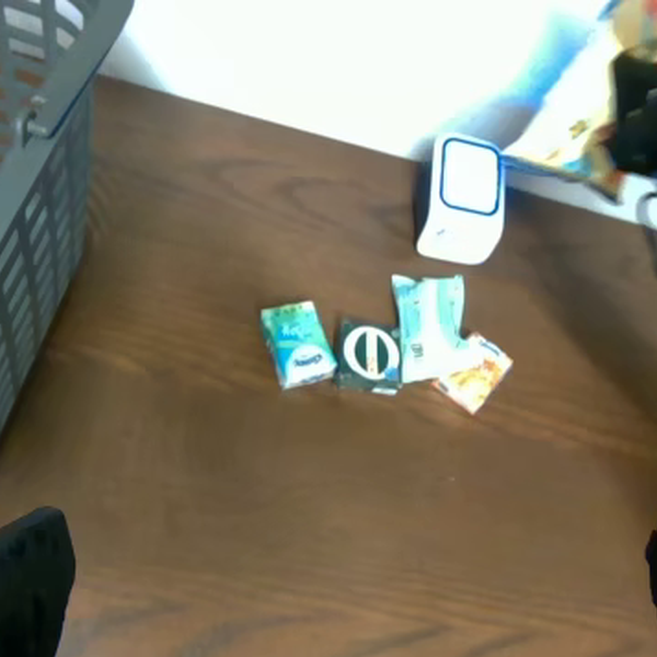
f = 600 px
Question: Could you tell me the width of the teal packet near (x=291, y=328) in centimetres? Leave out the unit.
Answer: 5.3

Question: How far off is the teal packet near (x=291, y=328) from whoever took this picture in centimetres? Leave out the unit.
Answer: 55.7

Question: Please, the length of the teal packet near (x=291, y=328) in centimetres? Leave out the unit.
Answer: 7.6

